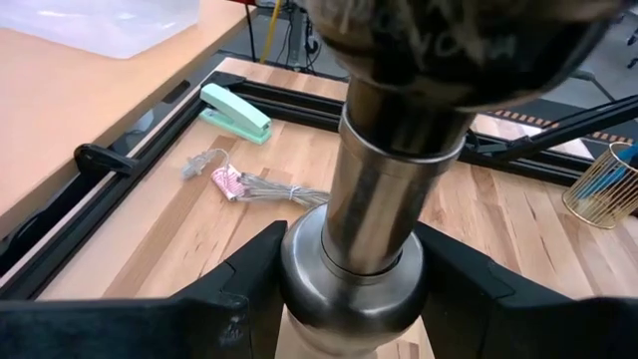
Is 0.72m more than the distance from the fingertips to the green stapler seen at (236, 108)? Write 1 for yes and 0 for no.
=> 1
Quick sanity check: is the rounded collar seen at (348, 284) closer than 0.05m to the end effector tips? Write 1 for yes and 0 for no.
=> 1
